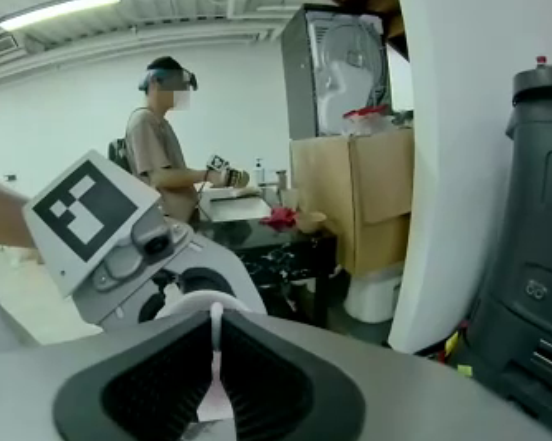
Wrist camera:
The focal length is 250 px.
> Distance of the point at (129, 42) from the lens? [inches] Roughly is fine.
The camera is 89 inches from the point at (129, 42).
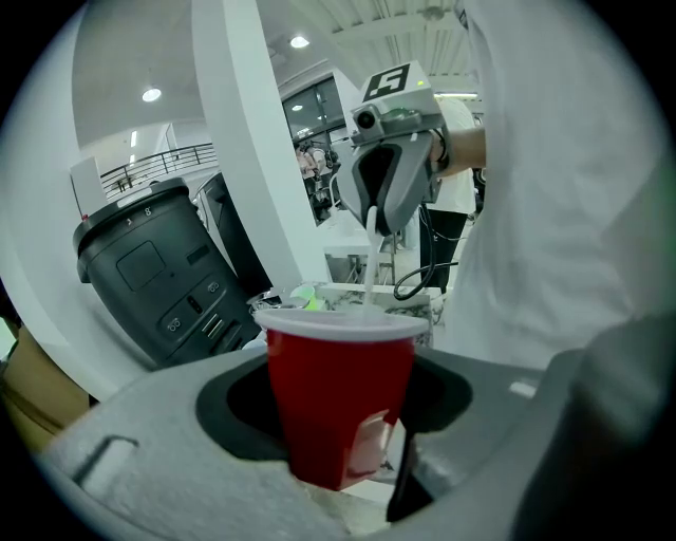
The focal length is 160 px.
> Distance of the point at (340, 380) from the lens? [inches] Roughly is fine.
The camera is 2 inches from the point at (340, 380).
